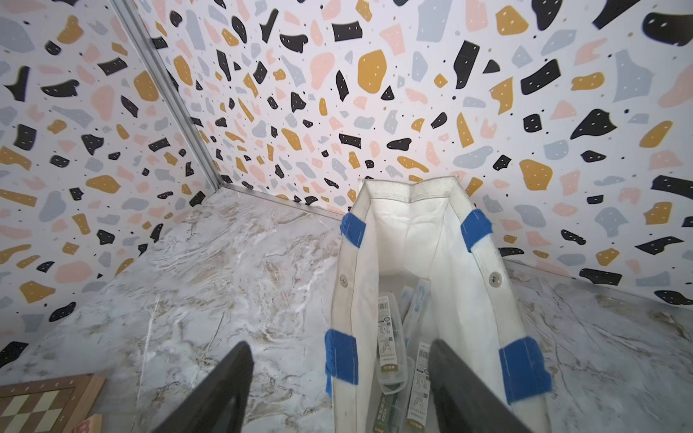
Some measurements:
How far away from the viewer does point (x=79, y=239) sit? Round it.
About 0.58 meters
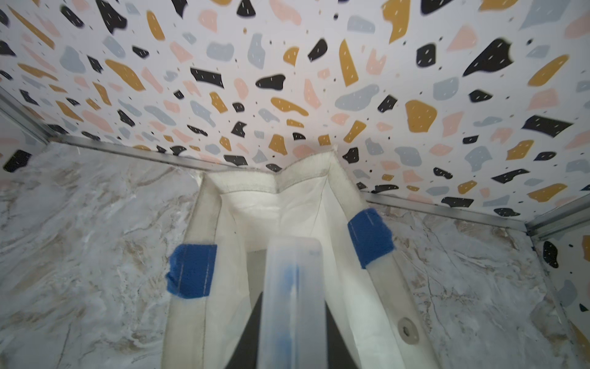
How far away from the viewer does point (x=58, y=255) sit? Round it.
About 0.38 meters
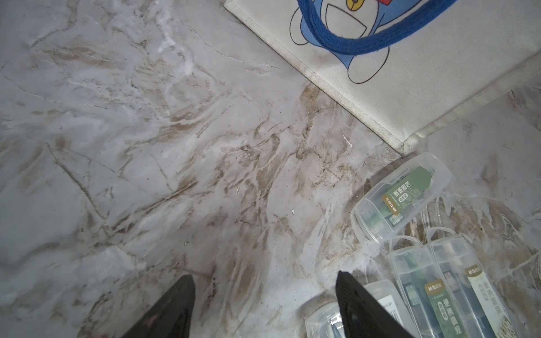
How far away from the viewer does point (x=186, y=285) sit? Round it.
About 0.09 meters
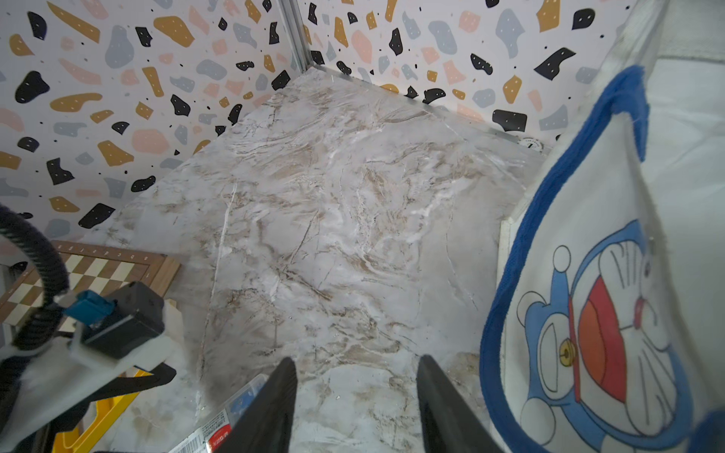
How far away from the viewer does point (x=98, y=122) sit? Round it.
About 0.46 meters
